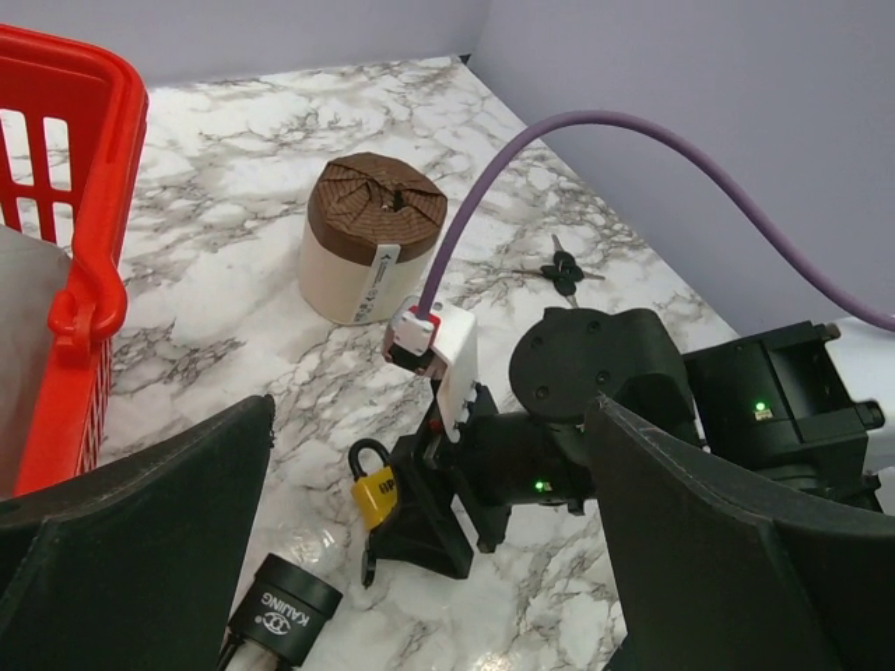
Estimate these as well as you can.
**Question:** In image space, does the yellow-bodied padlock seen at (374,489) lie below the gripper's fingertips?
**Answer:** Yep.

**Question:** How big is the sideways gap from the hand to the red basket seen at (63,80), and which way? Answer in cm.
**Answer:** About 16.3 cm left.

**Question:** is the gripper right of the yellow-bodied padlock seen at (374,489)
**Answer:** Yep.

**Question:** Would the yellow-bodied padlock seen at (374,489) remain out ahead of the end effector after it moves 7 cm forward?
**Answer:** Yep.

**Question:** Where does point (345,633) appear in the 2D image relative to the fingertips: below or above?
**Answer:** In the 2D image, point (345,633) is below the fingertips.

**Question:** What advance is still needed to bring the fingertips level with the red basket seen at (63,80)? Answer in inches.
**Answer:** Still 6.3 in.

